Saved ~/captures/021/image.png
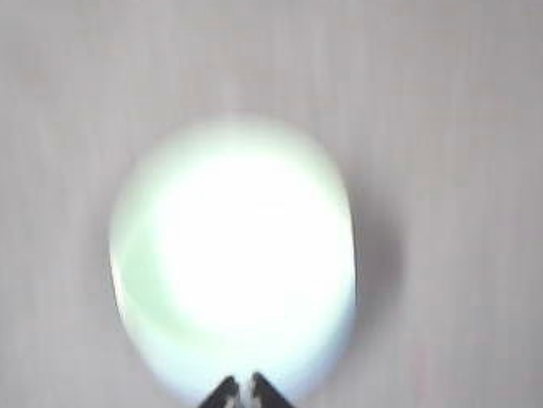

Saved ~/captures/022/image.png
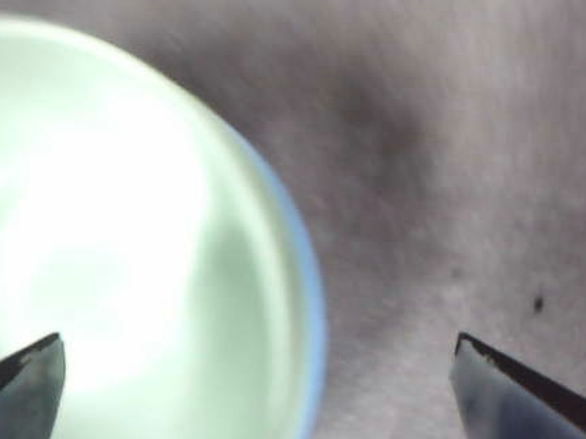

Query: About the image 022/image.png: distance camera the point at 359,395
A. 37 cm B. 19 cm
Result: B
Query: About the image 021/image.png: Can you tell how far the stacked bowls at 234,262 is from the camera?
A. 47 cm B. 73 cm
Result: A
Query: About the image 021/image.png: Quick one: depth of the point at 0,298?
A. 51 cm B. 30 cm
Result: A
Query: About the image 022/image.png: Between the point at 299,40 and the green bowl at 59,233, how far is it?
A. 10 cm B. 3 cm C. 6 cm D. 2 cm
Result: A
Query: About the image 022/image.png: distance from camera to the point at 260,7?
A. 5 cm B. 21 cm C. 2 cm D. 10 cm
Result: B
